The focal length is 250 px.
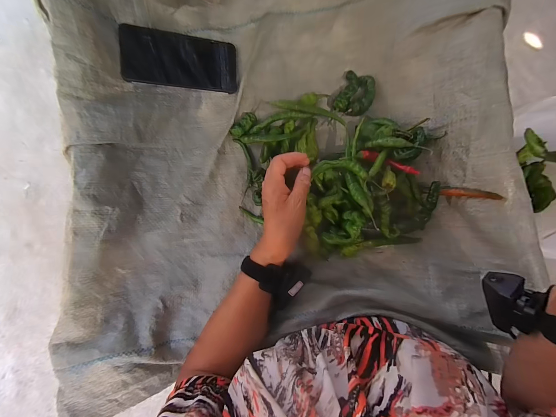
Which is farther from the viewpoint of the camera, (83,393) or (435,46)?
(435,46)

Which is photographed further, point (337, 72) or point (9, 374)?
point (9, 374)

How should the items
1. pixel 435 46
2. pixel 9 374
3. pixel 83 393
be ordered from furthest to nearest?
pixel 9 374 → pixel 435 46 → pixel 83 393

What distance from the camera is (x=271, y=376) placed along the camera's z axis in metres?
0.264

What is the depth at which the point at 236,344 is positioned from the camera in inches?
12.91

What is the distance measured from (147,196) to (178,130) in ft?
0.402

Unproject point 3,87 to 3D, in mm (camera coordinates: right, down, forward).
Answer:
(-1122, -494, 1014)

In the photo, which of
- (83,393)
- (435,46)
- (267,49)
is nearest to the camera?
(83,393)

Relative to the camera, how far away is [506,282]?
26.9 centimetres

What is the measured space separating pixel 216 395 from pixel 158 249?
0.739 feet

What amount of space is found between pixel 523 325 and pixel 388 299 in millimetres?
138

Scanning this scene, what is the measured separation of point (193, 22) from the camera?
0.416 m

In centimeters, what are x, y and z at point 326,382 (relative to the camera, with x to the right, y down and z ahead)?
(4.7, 16.9, 24.1)

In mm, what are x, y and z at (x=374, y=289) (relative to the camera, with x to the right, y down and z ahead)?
(140, 118, 362)

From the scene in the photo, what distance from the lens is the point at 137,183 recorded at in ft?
1.292

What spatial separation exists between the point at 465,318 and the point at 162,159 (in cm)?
51.1

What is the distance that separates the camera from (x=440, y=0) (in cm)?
33.3

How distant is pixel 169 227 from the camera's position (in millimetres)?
403

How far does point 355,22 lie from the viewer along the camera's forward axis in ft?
1.325

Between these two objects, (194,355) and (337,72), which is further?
(337,72)

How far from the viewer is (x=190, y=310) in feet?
1.256

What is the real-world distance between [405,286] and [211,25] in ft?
1.727

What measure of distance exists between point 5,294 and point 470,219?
1.337m
